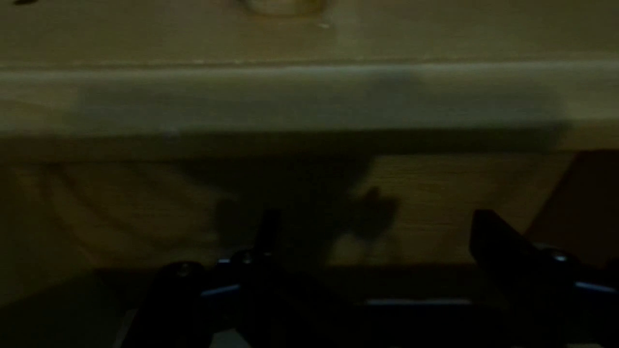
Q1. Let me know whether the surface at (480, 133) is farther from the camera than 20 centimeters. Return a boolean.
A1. False

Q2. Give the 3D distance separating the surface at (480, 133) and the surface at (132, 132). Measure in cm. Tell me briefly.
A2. Measured in 3D, the distance from the surface at (480, 133) to the surface at (132, 132) is 10.3 centimeters.

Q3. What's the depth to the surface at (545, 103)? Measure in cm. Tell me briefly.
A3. The camera is separated from the surface at (545, 103) by 10.8 centimeters.

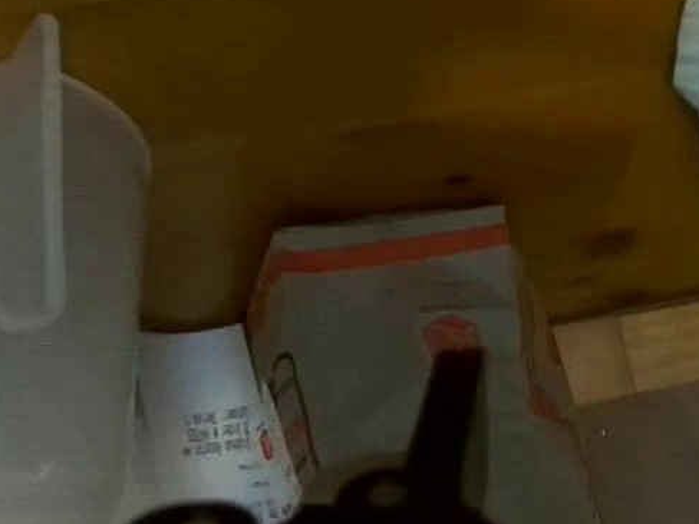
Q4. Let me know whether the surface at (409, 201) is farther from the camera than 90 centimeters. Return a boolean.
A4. False

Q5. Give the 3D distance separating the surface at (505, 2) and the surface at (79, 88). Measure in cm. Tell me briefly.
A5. Measured in 3D, the distance from the surface at (505, 2) to the surface at (79, 88) is 12.2 centimeters.

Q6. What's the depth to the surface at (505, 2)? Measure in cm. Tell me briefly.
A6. The camera is separated from the surface at (505, 2) by 30.6 centimeters.

